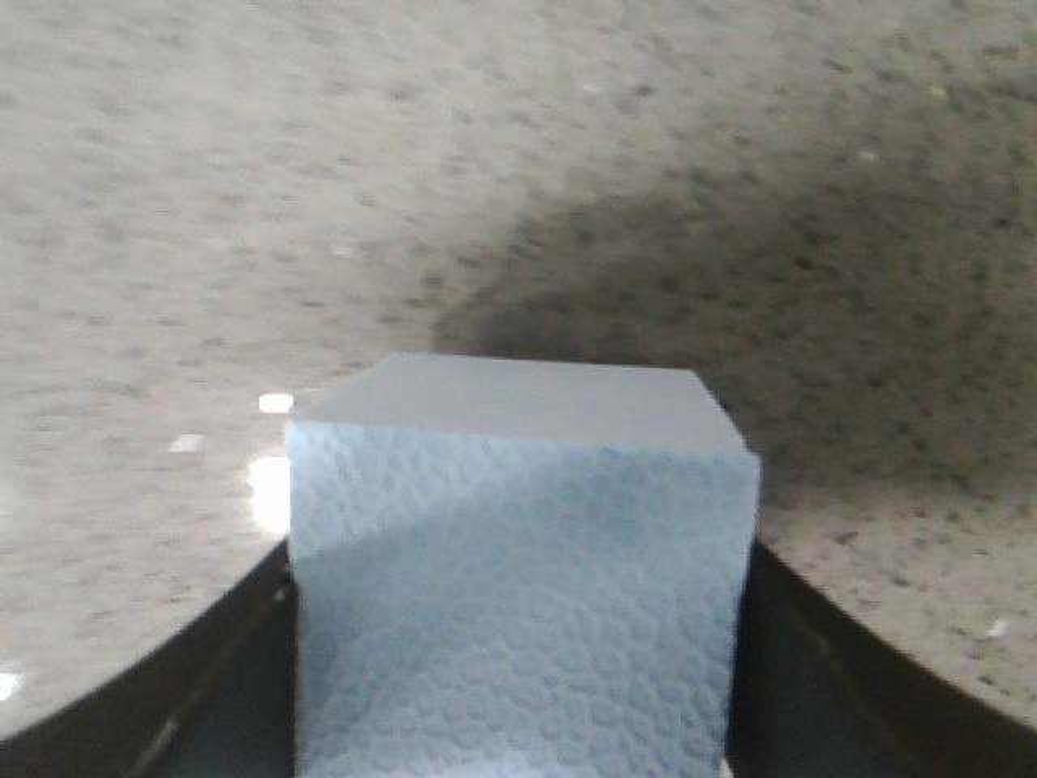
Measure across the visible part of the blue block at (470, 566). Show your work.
Actual span ≈ 5.5 cm
Edges: (294, 566), (746, 566)
Span in the image = 746 - 294 = 452 px
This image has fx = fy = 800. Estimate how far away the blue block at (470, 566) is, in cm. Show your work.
Depth = focal length * actual span / span in the image = 800 * 5.5 / 452 = 9.7 cm
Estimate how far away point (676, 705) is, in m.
0.103
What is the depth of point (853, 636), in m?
0.083
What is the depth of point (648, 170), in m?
0.159
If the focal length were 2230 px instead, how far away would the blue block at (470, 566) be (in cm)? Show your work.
Depth = focal length * actual span / span in the image = 2230 * 5.5 / 452 = 27.1 cm
